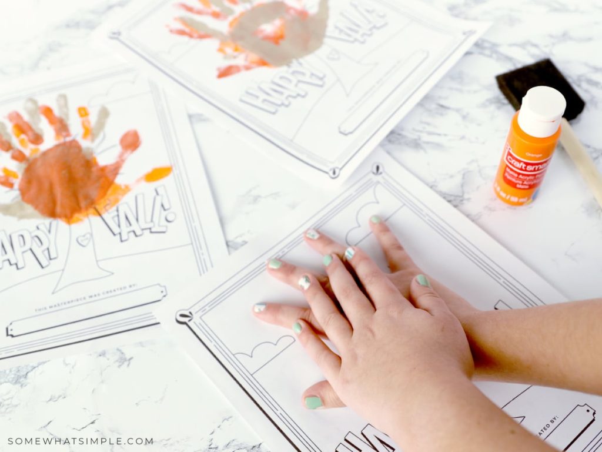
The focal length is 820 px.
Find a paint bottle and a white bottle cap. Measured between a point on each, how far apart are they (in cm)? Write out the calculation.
Paint bottle: at (529, 145), depth ≈ 65.9 cm
White bottle cap: at (542, 111), depth ≈ 63.7 cm
Difference in the image plane ≈ 2.4 cm
Depth difference = 65.9 - 63.7 = 2.2 cm
Straight-line distance = √(difference in the image plane² + depth difference²) = √(2.4² + 2.2²) = 3.3 cm
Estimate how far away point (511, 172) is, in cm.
69.6
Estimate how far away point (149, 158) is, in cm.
77.4
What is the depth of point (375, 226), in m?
0.722
